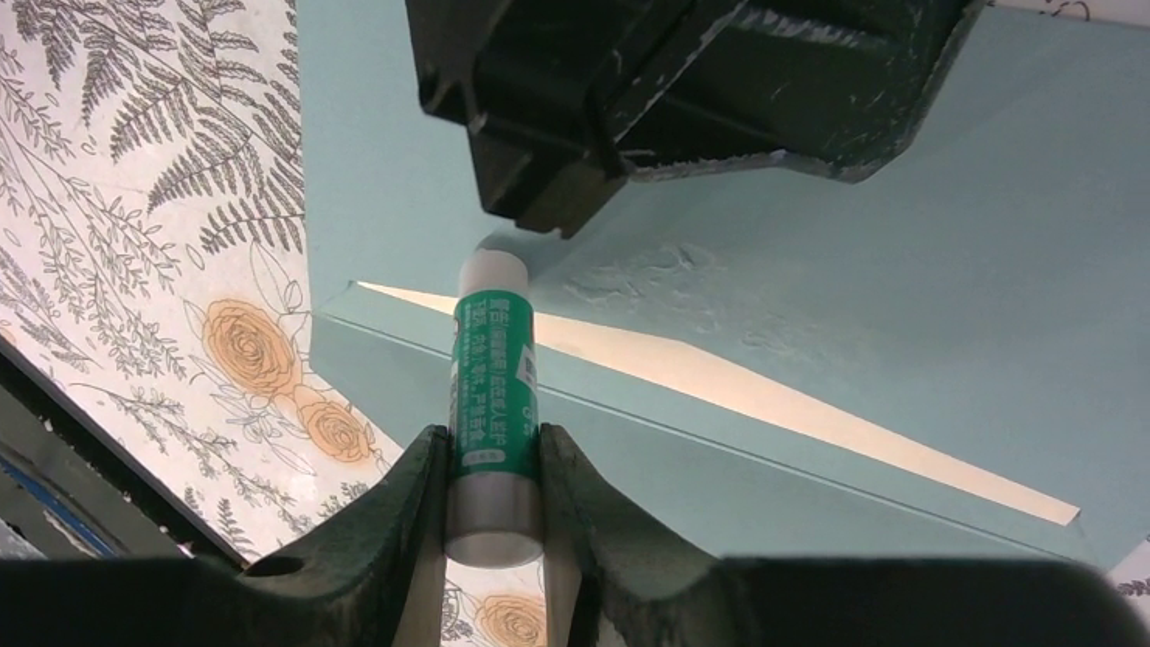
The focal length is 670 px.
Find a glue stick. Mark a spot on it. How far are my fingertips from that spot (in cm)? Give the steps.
Where the fingertips would meet: at (494, 434), depth ≈ 14.9 cm
Glue stick: at (494, 495), depth ≈ 12.6 cm
Forward = object depth - fingertip depth = 12.6 - 14.9 = -2.3 cm
Right of the fingertips ≈ 0.0 cm
Down from the fingertips ≈ 0.9 cm
Total distance = √(forward² + right² + down²) = √((-2.3)² + 0.0² + 0.9²) = 2.5 cm
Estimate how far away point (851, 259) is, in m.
0.145
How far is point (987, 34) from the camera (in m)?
0.117
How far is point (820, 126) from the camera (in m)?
0.107
